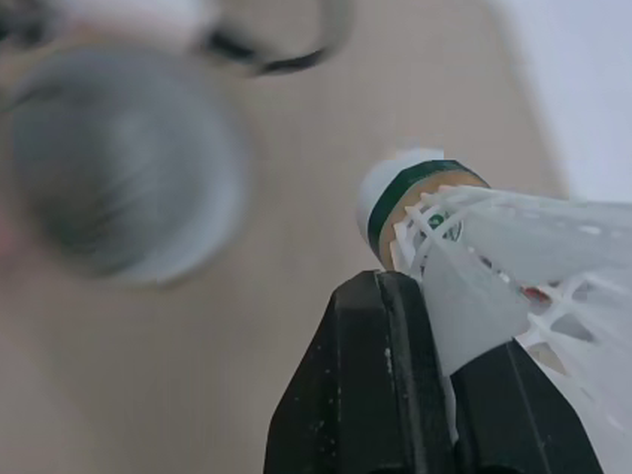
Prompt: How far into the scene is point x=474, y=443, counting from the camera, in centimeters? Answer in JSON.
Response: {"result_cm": 5.8}

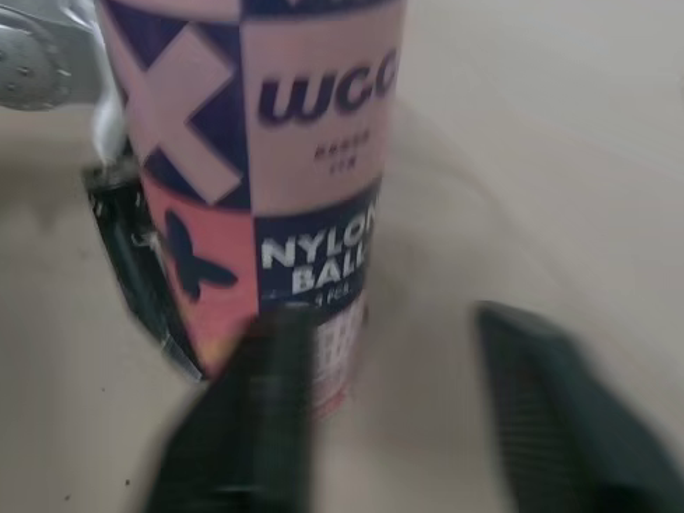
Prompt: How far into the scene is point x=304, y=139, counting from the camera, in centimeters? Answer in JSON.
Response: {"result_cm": 11.1}

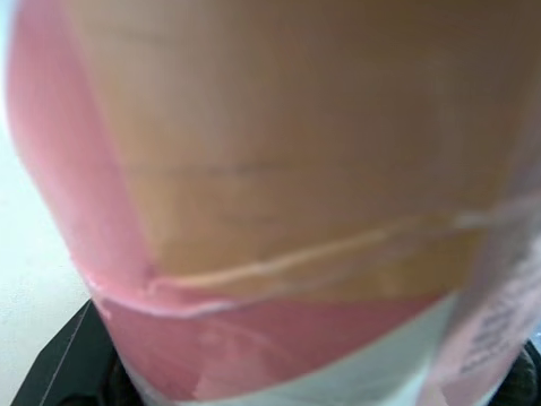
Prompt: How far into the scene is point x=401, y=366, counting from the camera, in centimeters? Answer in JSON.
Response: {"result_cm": 5.5}

